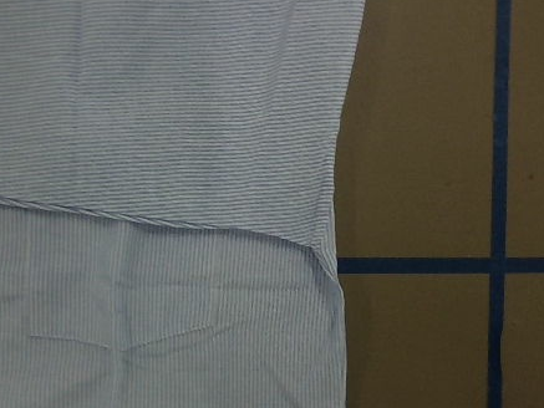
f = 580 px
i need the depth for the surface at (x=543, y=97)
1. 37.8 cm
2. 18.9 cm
1
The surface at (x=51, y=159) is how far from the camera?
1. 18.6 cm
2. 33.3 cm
2
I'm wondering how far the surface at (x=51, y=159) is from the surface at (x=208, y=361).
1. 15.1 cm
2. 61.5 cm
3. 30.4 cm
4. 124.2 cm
1
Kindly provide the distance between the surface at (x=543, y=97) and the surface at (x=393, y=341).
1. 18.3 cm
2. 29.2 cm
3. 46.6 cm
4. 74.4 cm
1
